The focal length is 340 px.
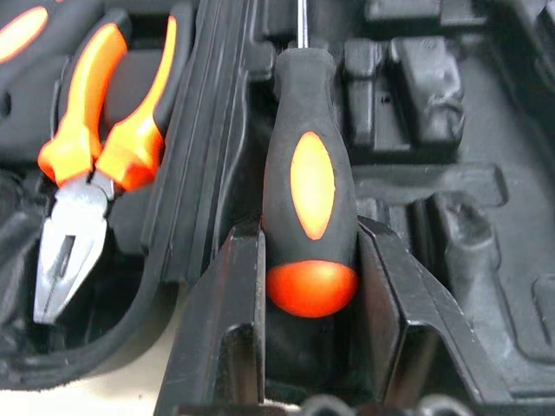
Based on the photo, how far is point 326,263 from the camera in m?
0.077

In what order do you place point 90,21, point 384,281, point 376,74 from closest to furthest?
1. point 384,281
2. point 376,74
3. point 90,21

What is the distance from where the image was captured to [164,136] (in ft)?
0.423

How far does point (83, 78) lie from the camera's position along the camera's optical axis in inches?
5.57

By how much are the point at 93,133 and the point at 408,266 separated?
0.404 feet

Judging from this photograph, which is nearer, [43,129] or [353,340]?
[353,340]

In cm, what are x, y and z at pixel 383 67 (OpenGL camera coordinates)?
(4.4, 5.9, -14.0)

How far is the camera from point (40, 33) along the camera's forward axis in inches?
6.17

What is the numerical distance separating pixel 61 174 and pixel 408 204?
12.3 cm

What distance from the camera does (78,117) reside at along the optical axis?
131 millimetres

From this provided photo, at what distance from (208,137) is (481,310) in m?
0.098

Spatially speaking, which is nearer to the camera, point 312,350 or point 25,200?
point 312,350

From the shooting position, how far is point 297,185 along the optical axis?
84mm

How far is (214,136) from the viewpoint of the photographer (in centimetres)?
11.8

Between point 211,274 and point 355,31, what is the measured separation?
14.4 centimetres

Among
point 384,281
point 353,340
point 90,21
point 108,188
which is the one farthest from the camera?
point 90,21

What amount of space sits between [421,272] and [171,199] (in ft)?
0.237

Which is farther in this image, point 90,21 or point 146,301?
point 90,21

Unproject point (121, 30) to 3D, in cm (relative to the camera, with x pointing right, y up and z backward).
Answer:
(-7.5, 8.7, -16.4)

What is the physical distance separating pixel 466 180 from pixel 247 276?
9.7cm

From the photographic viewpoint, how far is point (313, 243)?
0.079m

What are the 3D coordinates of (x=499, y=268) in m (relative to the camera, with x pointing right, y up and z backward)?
(0.064, -0.017, -0.098)

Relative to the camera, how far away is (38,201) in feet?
0.418
